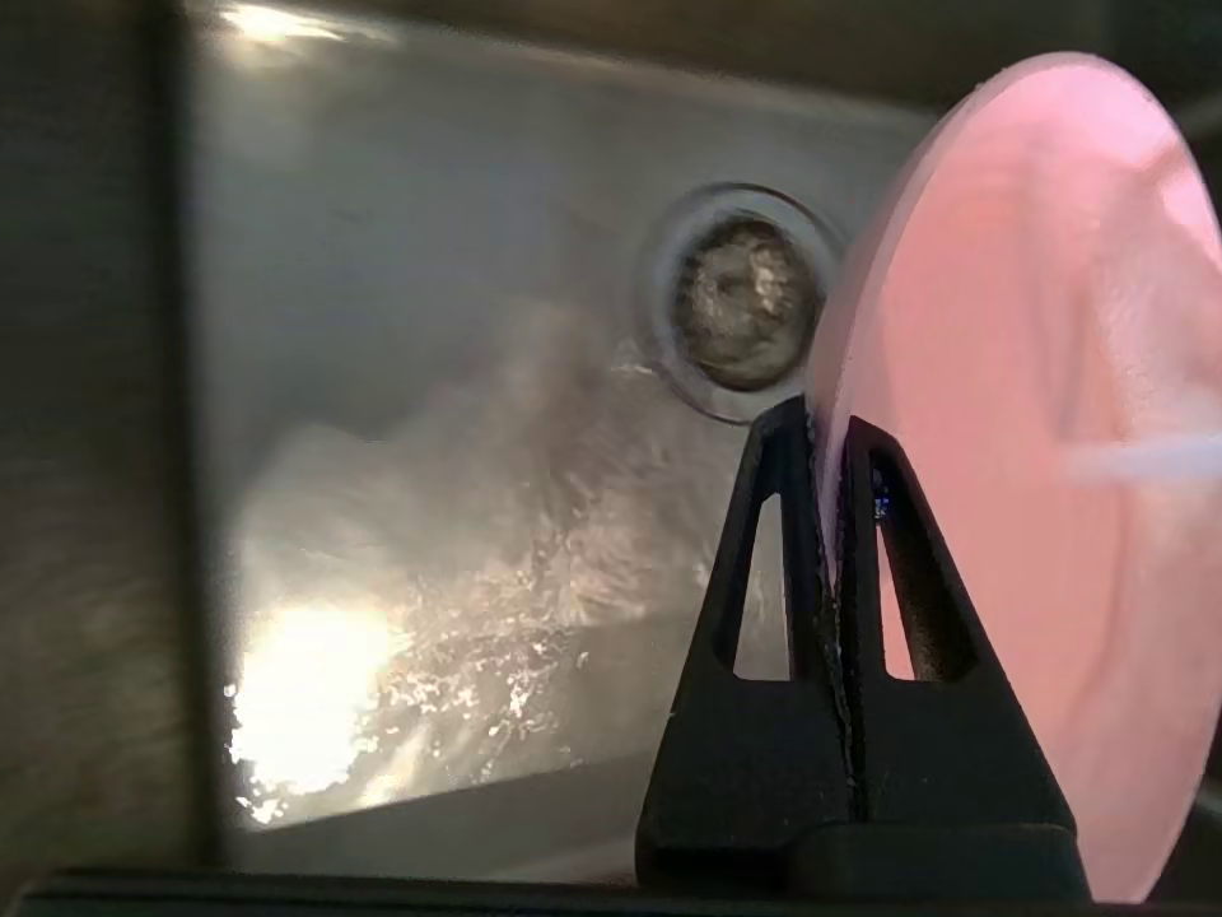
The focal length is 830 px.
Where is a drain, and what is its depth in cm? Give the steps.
Location: (741, 269)
Edges: (700, 408), (763, 189)
Size in the image = √((763 − 700)² + (408 − 189)²) = 228 px
Physical size ≈ 11.5 cm
Depth = focal length × physical size / size in the image = 830 × 11.5 / 228 = 41.9 cm
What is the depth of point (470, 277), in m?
0.363
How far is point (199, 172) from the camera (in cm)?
31.2
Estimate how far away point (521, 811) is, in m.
0.368
